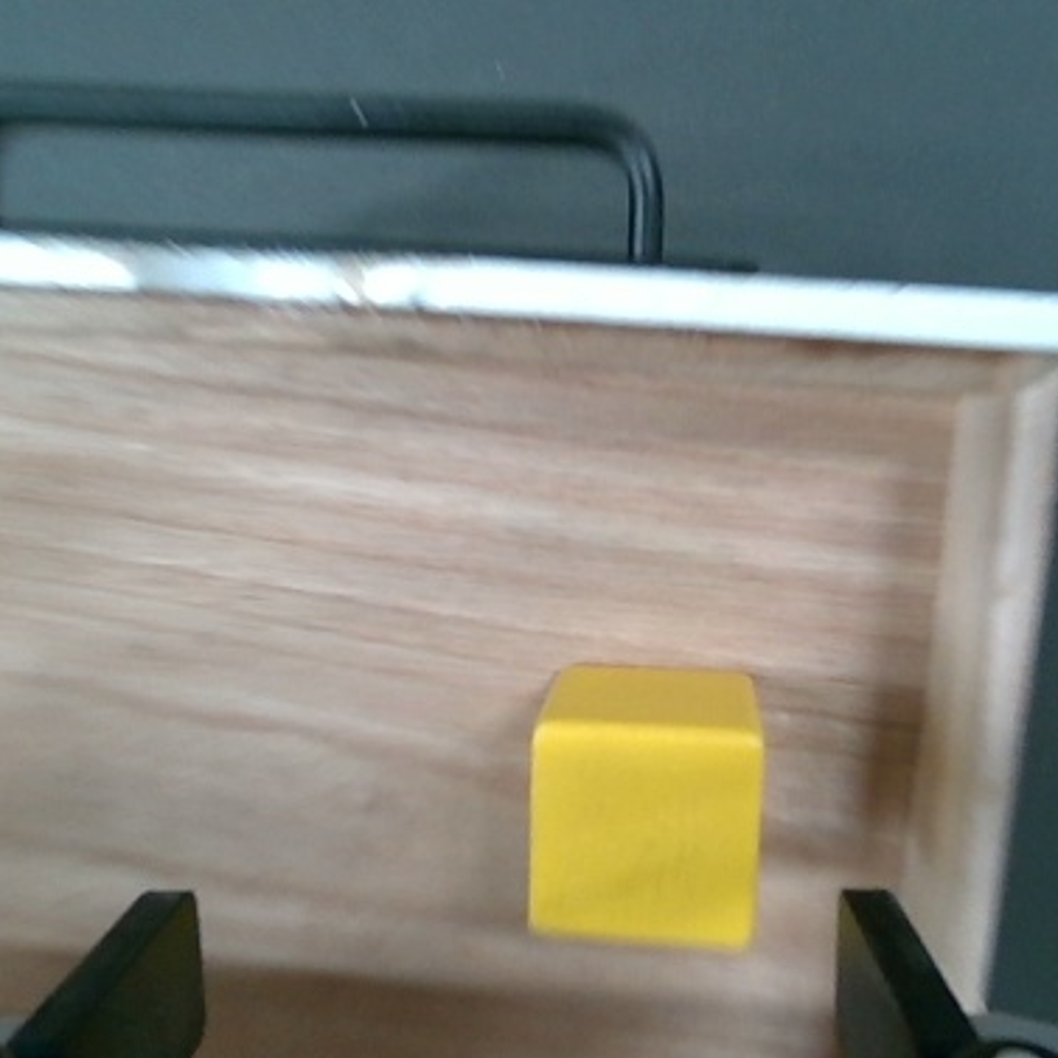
- the block grip opening (cm): 5
- viewer distance to the black bar handle (cm): 23
- the block distance from lens (cm): 22
